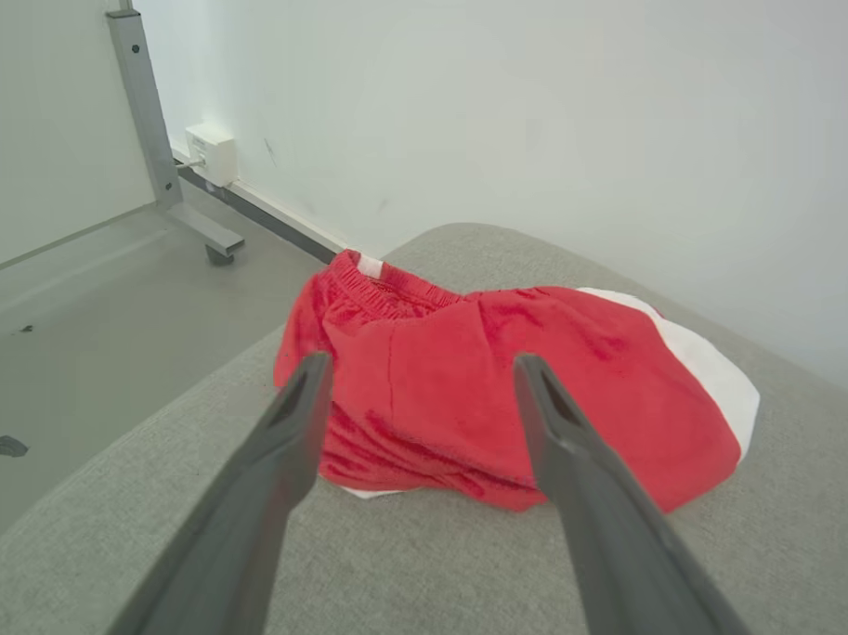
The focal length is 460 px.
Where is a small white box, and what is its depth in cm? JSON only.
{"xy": [210, 145], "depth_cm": 84.9}
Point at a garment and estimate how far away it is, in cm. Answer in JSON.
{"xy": [421, 342], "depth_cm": 24.2}
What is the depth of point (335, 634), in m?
0.177
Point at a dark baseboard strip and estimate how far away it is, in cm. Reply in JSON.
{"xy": [223, 193], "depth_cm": 94.2}
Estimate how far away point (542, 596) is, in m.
0.191
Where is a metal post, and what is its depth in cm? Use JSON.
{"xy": [223, 239], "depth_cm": 80.5}
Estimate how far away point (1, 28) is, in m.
0.545
